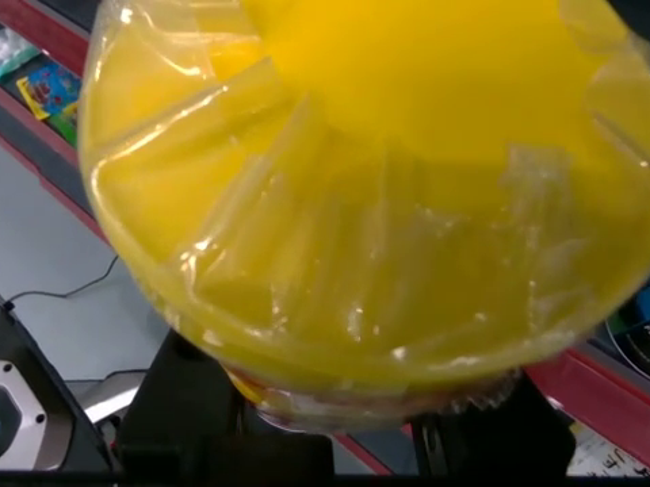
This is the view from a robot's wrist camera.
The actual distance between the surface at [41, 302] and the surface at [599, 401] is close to 135.9 cm.
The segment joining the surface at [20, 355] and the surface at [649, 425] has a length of 46.8 cm.
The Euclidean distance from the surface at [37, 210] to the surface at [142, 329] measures 54.3 cm.
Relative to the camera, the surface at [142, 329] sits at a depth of 116.5 cm.
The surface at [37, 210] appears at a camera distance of 129.9 cm.
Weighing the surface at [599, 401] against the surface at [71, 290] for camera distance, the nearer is the surface at [599, 401].
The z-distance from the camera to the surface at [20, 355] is 38.3 cm.
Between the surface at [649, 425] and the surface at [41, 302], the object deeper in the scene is the surface at [41, 302].
